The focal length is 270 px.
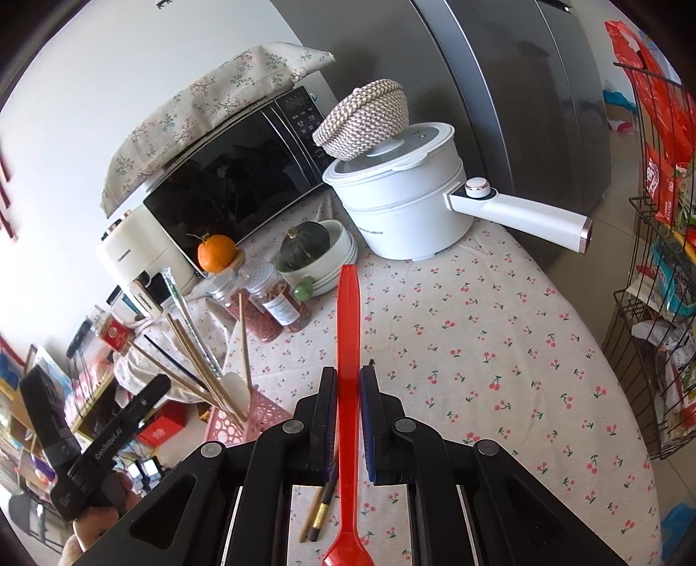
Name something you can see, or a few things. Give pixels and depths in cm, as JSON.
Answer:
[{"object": "cherry-print table", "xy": [479, 348], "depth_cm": 29.3}]

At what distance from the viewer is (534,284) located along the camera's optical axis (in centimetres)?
30.1

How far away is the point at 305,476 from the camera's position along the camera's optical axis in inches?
2.52

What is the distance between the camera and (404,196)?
1.134 feet

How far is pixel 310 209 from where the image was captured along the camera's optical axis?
2.133 ft

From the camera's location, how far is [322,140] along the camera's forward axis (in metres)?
0.370

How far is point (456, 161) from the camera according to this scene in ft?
1.124

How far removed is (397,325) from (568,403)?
0.827 feet

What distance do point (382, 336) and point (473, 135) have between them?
420 millimetres

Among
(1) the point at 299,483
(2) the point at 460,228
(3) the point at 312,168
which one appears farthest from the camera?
(3) the point at 312,168

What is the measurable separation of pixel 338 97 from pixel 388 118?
1.902 feet

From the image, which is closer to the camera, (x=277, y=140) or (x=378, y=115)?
(x=378, y=115)

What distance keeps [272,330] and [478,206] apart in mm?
393

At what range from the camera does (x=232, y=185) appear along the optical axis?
1.677 ft

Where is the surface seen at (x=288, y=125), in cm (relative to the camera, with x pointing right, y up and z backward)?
(-13.5, 39.6, -48.1)

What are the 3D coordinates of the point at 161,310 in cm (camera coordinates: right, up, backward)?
(-49.2, -1.0, -57.5)

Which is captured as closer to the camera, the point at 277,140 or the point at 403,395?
the point at 403,395

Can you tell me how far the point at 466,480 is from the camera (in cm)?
6.0
